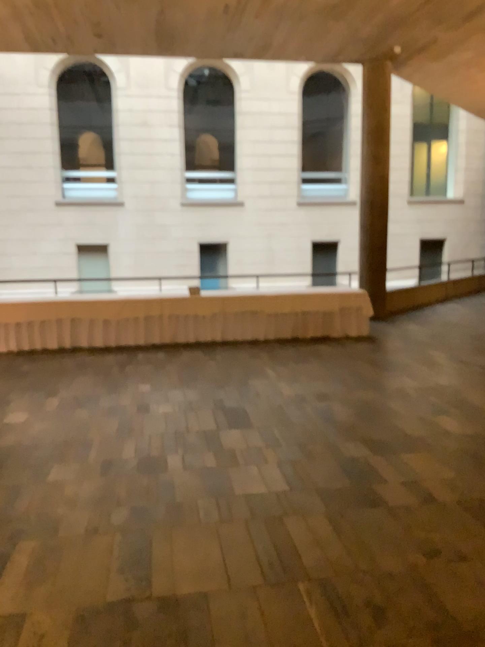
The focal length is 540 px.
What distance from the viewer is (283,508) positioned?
315 centimetres

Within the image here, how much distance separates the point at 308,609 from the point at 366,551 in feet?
1.70

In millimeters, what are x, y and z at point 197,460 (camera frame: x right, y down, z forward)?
(-317, 1024, 3883)

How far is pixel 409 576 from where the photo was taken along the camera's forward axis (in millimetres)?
2510

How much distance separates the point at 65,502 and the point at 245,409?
80.3 inches

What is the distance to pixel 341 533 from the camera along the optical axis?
2.87m

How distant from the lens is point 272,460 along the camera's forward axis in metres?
3.84

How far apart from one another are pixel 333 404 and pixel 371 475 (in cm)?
146

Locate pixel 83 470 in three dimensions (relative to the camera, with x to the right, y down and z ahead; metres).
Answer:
(-1.09, 1.05, 3.74)

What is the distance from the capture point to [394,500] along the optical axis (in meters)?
3.20

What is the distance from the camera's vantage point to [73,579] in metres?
2.55

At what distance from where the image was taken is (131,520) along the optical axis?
9.99ft

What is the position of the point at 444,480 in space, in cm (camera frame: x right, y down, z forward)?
(129, 104, 344)

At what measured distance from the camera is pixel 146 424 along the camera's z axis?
15.2ft

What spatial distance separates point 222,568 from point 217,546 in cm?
19

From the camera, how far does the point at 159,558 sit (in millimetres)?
2686
